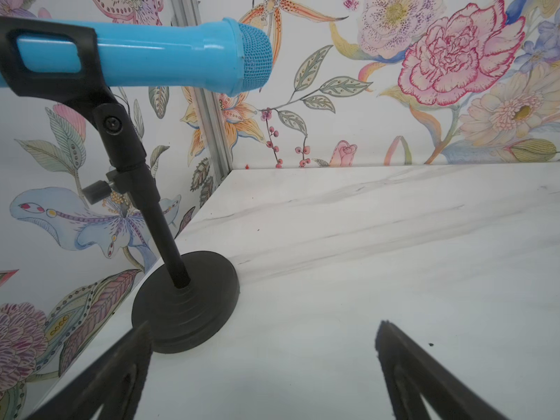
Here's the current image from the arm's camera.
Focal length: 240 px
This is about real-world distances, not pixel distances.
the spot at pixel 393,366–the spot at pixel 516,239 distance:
29 cm
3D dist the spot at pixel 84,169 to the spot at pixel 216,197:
20 cm
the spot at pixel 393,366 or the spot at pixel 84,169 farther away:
The spot at pixel 84,169
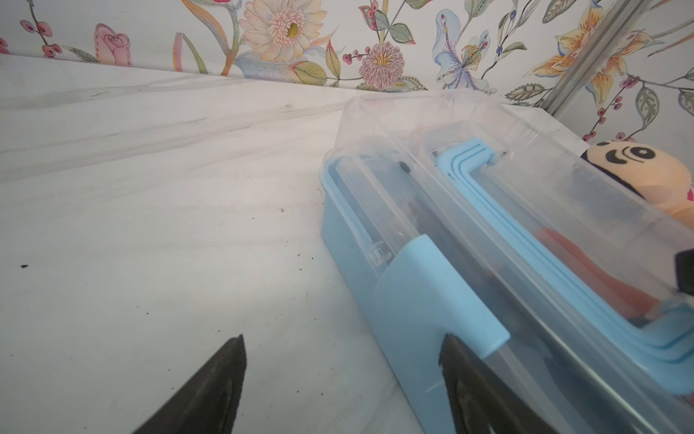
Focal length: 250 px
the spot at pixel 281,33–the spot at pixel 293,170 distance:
27 cm
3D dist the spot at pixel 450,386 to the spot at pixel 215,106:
40 cm
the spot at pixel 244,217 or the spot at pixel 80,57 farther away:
The spot at pixel 80,57
